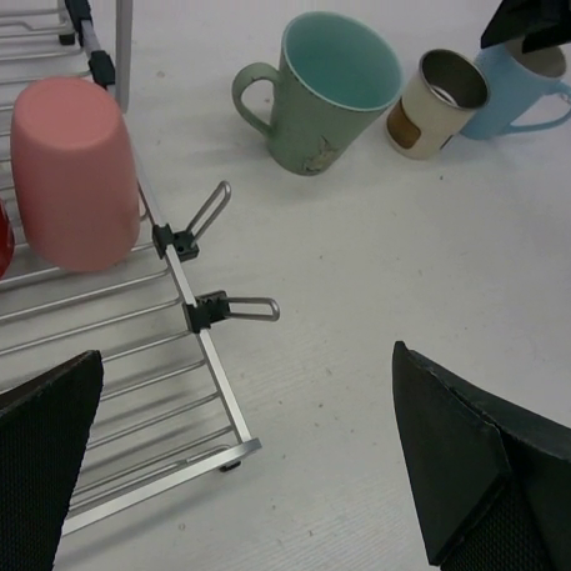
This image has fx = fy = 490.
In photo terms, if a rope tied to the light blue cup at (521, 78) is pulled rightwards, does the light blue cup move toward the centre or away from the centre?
away from the centre
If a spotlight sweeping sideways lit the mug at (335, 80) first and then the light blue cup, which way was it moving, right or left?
right
